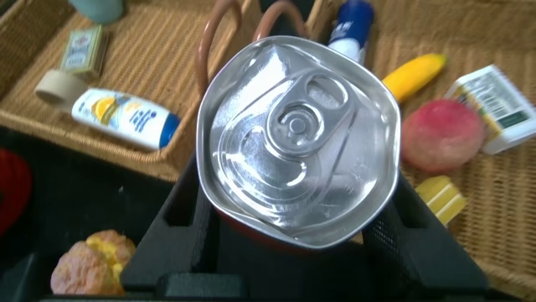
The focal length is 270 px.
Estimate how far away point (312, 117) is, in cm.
9.2
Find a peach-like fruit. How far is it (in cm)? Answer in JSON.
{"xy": [442, 135], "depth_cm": 24.2}
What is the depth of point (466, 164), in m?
0.29
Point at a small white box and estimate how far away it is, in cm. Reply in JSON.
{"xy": [492, 106], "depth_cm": 26.5}
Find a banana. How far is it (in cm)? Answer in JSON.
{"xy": [414, 75], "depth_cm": 30.8}
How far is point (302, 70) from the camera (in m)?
0.10
